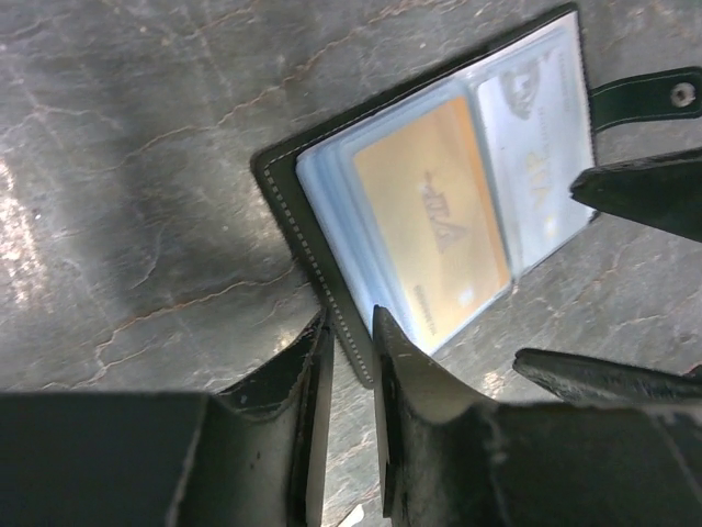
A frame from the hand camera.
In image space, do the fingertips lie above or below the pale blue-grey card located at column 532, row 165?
Below.
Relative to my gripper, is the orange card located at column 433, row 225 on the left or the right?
Right.
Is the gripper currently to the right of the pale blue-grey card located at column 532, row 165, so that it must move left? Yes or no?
No.
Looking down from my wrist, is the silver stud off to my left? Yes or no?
No.
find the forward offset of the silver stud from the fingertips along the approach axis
8.8 centimeters.
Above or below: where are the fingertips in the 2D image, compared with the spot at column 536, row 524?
Above.
